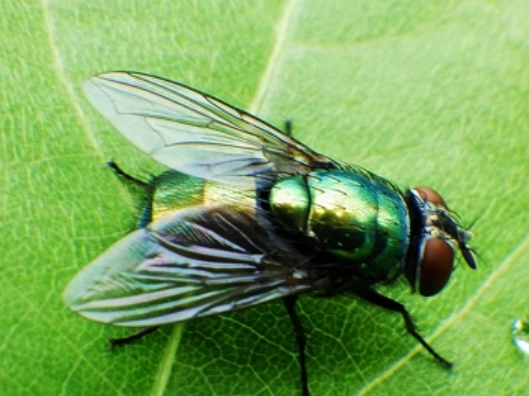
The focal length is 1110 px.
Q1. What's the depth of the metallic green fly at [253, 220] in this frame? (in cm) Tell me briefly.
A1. Approximately 3.2 centimetres.

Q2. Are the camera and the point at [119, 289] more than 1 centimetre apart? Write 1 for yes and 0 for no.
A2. 1

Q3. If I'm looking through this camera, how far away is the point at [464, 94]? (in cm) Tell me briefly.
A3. About 3.1 centimetres from the camera.

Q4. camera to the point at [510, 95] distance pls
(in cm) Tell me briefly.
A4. I'd estimate 3.1 centimetres.

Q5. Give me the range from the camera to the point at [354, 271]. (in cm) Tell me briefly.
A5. Its depth is about 3.1 centimetres.

